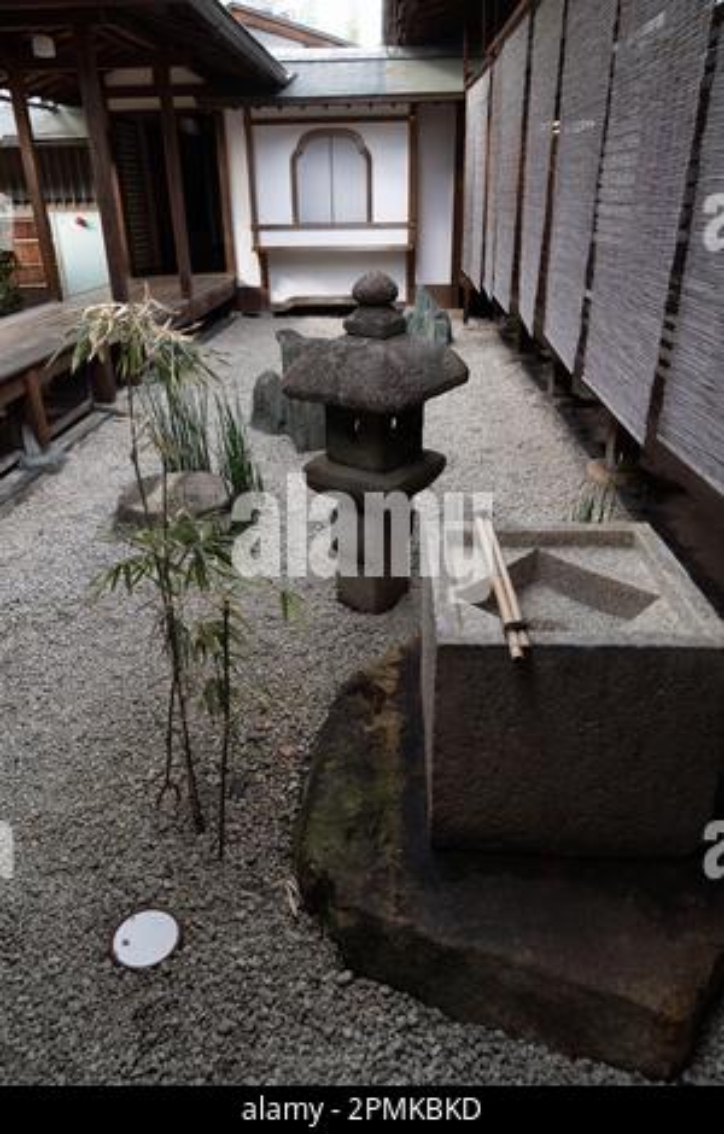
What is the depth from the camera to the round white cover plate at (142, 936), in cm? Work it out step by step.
Edge pixels: (112, 940), (180, 940)
Real size across the line of sight ≈ 18.3 cm
Size in pixels = 180 − 112 = 68 px
Focal length ≈ 770 px
Distance from the camera = focal length × real size ÷ size in pixels = 770 × 18.3 ÷ 68 = 207.2 cm
